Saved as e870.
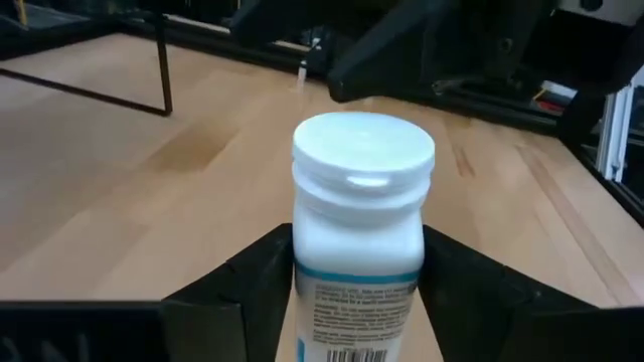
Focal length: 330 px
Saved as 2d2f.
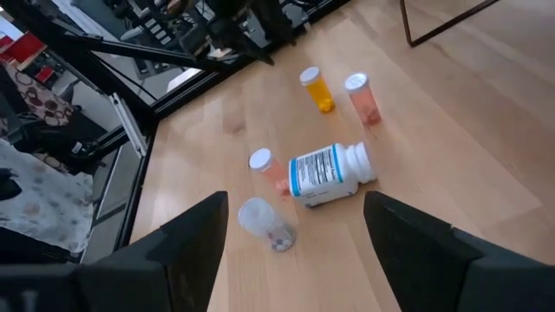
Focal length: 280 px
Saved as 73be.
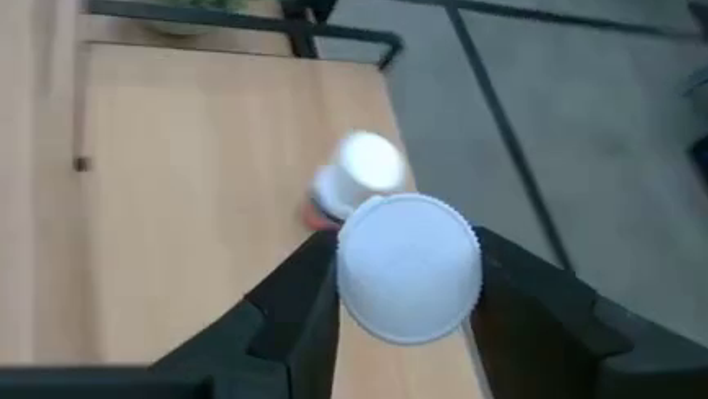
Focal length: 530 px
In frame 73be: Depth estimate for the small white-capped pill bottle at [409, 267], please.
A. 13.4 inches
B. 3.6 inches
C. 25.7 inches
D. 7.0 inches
B
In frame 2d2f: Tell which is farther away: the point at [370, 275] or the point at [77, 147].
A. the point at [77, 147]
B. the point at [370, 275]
A
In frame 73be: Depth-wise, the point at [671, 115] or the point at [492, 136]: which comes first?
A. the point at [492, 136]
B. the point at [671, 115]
A
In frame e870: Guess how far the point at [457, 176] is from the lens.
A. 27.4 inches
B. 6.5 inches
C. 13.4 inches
C
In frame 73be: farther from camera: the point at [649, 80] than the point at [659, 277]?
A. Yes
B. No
A
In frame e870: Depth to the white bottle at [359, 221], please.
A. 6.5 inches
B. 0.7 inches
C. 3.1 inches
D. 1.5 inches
C
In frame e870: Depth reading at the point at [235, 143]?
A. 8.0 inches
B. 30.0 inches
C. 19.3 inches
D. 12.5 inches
D
